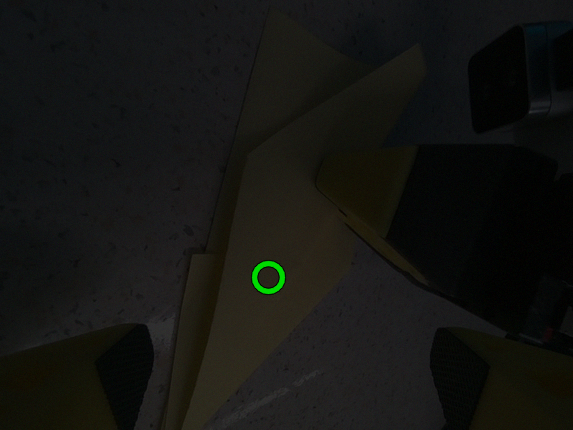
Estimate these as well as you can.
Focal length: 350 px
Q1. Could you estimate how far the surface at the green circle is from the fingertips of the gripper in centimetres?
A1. About 6.5cm from the surface at the green circle.

